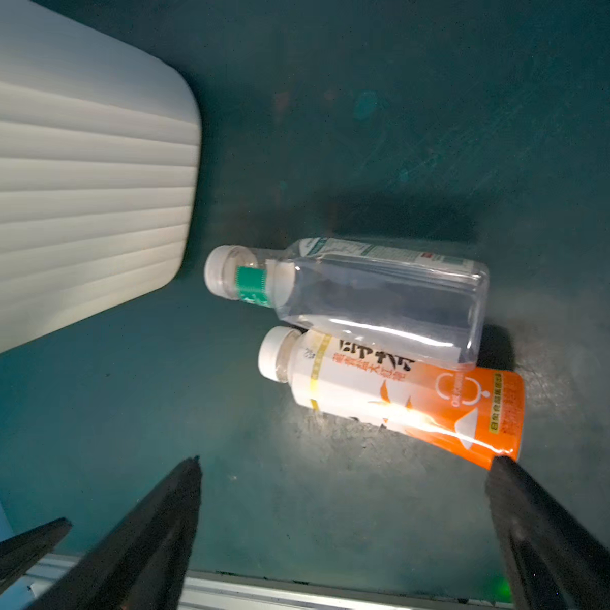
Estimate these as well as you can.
Check the distance from my fingertips to the orange-and-white bottle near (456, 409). In inches, please. about 5.2 in
